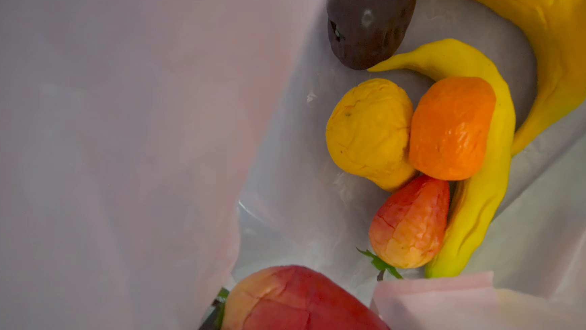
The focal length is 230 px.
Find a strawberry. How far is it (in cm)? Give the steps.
Location: (410, 225)
Edges: (373, 219), (443, 239)
Span in the image = sqrt((443 - 373)**2 + (239 - 219)**2) = 73 px
Real span ~ 5.1 cm
Distance = focal length * real span / span in the image = 230 * 5.1 / 73 = 16.1 cm
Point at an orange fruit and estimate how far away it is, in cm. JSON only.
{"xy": [451, 127], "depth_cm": 12.3}
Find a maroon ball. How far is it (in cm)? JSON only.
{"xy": [370, 25], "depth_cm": 14.3}
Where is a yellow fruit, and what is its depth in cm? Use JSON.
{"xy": [370, 130], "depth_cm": 14.2}
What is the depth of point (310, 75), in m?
0.200
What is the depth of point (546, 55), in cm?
14.9
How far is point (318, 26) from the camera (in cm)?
19.1
